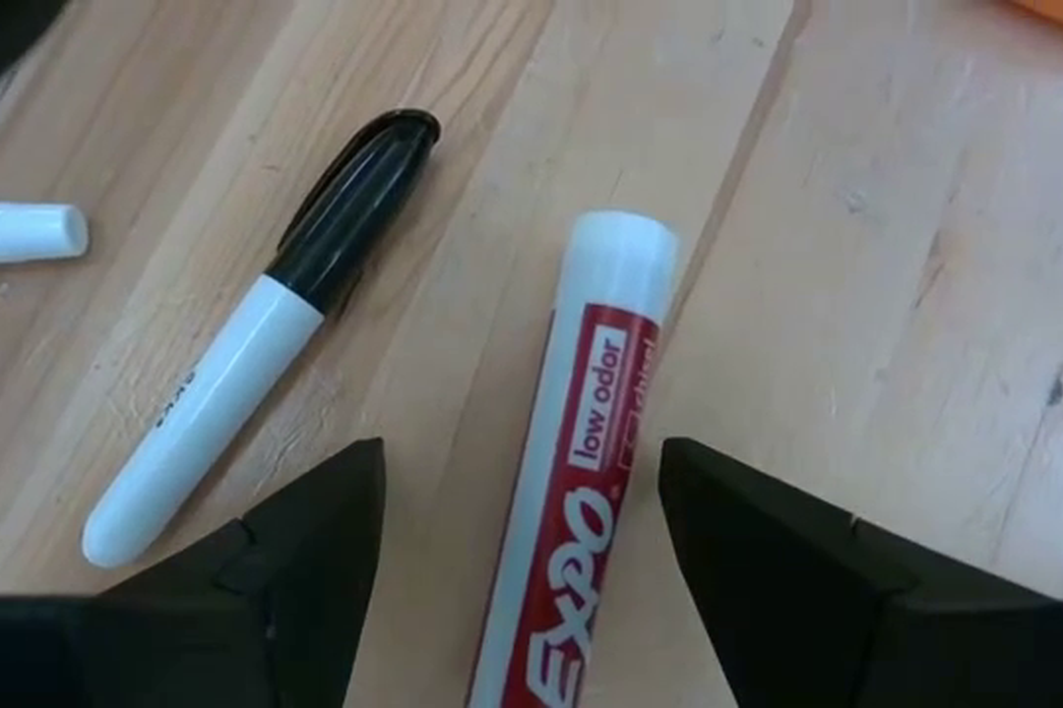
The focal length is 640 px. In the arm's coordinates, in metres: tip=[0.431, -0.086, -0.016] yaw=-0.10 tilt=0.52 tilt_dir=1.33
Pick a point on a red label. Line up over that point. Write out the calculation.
Red label: at (595, 472)
Where the gripper would land: (529, 471)
Gap right in the image ≈ 0.006 m
Gap up in the image ≈ 0.001 m
Image right, in the arm's axes = (cos(yaw), sin(yaw)) = (cos(-0.10), sin(-0.10)) = (0.995, -0.100)
Image up, in the arm's axes = (-sin(yaw), cos(yaw)) = (0.100, 0.995)
Move = gap right * image right + gap up * image up = 0.006 * (0.995, -0.100) + 0.001 * (0.100, 0.995) = (0.006, 0.000) m
Goal = tip + move = (0.431, -0.086) + (0.006, 0.000) = (0.437, -0.086) m
Distance to move = sqrt(0.006^2 + 0.000^2) = 0.006 m
Lined up to begin with (within 0.02 m)? 0.006 < 0.02, so yes
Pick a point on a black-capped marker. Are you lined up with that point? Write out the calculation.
Black-capped marker: at (223, 386)
Where the gripper would land: (529, 471)
Gap right in the image ≈ -0.048 m
Gap up in the image ≈ 0.013 m
Image right, in the arm's axes = (cos(yaw), sin(yaw)) = (cos(-0.10), sin(-0.10)) = (0.995, -0.100)
Image up, in the arm's axes = (-sin(yaw), cos(yaw)) = (0.100, 0.995)
Move = gap right * image right + gap up * image up = -0.048 * (0.995, -0.100) + 0.013 * (0.100, 0.995) = (-0.046, 0.018) m
Goal = tip + move = (0.431, -0.086) + (-0.046, 0.018) = (0.385, -0.068) m
Distance to move = sqrt((-0.046)^2 + 0.018^2) = 0.049 m
Lined up (within 0.02 m)? 0.049 >= 0.02, so no
